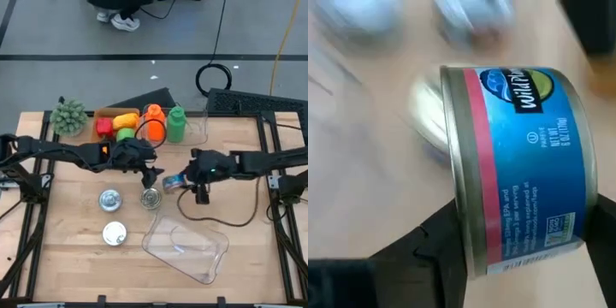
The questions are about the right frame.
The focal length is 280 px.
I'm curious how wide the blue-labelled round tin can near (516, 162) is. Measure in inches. Around 1.6 in across.
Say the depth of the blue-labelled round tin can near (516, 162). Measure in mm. It's roughly 74 mm from the lens.
